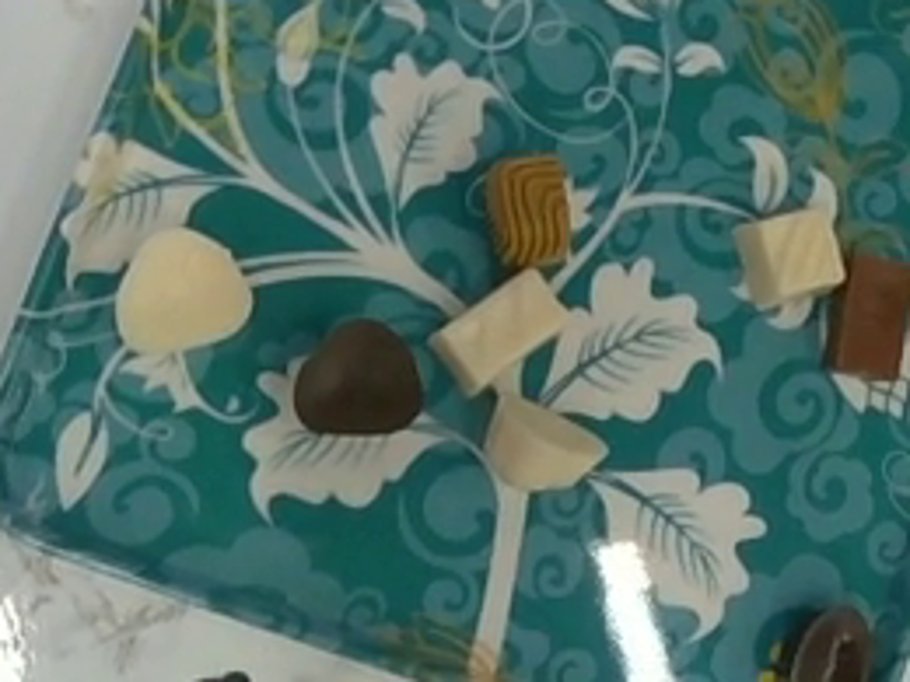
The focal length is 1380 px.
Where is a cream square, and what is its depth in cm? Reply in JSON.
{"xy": [789, 250], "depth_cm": 40.1}
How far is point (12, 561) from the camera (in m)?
0.359
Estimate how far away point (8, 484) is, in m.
0.355
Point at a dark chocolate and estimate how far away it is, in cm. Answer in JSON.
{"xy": [355, 386], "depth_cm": 35.8}
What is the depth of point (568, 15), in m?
0.397
